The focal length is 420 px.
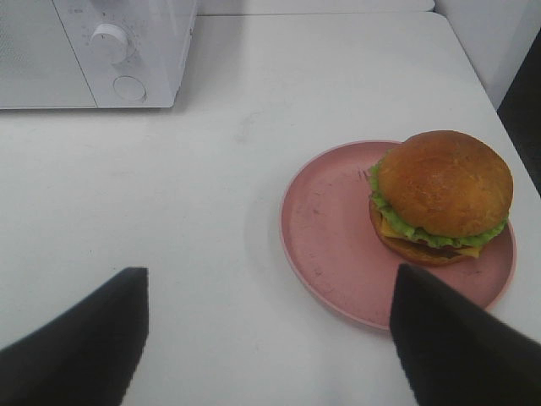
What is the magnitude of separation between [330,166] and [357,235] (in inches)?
3.27

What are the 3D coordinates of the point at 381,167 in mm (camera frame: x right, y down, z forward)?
(97, -17, 368)

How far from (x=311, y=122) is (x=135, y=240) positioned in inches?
9.70

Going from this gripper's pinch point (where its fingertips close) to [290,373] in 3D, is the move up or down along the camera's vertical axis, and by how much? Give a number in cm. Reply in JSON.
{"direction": "down", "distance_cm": 11.3}

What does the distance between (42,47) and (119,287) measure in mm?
445

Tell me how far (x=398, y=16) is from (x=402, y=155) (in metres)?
0.41

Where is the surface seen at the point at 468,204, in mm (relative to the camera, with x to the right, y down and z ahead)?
(145, 13, 311)

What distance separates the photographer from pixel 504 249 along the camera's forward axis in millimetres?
372

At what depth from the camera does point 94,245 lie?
16.12 inches

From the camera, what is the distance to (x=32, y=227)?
0.42 metres

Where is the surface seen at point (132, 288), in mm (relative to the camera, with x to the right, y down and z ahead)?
(-34, 25, 105)

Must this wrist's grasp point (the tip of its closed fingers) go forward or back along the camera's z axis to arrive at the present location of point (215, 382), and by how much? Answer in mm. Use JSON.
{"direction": "forward", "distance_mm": 205}

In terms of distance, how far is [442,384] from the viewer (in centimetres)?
9.3

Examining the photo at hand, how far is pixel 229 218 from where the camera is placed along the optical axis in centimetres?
42.5

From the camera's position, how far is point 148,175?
18.34 inches

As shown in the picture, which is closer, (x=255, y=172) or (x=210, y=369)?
(x=210, y=369)

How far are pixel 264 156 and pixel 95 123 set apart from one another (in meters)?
0.22

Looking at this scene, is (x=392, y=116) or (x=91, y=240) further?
(x=392, y=116)

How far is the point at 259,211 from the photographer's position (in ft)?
1.41

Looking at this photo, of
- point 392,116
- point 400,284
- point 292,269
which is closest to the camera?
point 400,284

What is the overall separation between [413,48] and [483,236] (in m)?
0.37

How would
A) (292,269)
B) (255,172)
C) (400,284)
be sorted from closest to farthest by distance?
(400,284), (292,269), (255,172)

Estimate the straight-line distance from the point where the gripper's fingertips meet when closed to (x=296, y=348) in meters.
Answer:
0.24

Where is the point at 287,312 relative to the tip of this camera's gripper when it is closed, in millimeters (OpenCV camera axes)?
(15, 76, 238)

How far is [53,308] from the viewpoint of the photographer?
1.215 feet

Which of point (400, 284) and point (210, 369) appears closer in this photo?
point (400, 284)

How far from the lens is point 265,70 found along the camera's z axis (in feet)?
1.92
